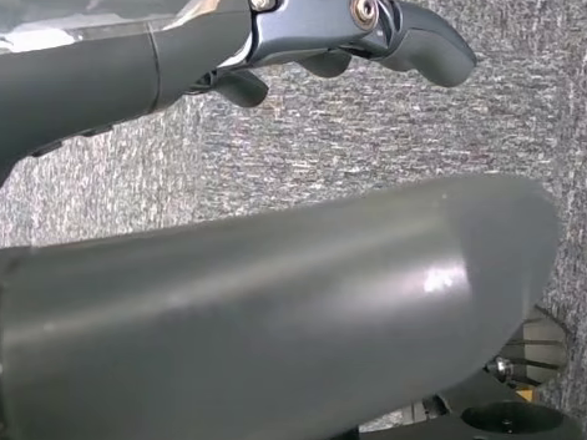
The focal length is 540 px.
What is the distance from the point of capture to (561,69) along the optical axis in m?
0.259

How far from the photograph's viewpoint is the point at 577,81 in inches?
10.09

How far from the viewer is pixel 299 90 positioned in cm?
32.6

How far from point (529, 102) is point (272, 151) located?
0.152 meters

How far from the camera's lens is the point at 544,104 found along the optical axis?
264mm

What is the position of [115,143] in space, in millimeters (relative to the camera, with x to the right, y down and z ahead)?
(-128, -55, 397)

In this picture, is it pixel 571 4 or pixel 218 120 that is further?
pixel 218 120

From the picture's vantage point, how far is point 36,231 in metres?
0.434

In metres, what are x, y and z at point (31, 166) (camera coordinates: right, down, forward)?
(-0.205, -0.042, 0.436)

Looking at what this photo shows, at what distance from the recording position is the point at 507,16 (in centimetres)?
27.1

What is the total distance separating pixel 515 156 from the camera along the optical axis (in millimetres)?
270

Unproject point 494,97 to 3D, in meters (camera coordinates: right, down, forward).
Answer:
(0.106, -0.065, 0.275)

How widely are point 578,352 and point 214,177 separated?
0.236 m

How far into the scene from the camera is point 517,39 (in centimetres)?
26.8

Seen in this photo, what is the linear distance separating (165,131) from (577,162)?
0.260 m

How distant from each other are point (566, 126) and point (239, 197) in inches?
7.70

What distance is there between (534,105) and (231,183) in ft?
0.614

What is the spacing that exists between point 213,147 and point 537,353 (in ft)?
0.750

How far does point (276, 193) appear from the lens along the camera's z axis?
1.100 feet
